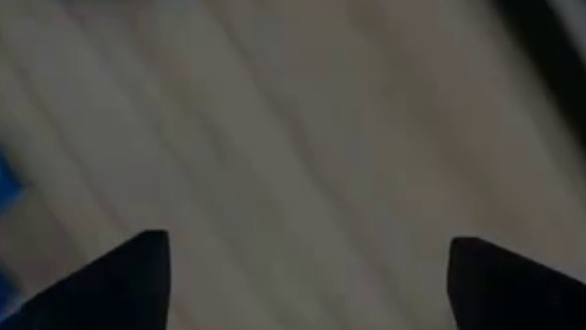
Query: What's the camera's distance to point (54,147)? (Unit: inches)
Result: Around 11.8 in.
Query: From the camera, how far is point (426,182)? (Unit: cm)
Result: Around 33.3 cm.
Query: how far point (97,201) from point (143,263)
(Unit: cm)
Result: Around 22.7 cm.
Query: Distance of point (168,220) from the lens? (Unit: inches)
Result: Around 12.2 in.
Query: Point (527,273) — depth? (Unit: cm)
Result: Around 9.0 cm.
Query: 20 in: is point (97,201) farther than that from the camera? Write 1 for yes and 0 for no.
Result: 0
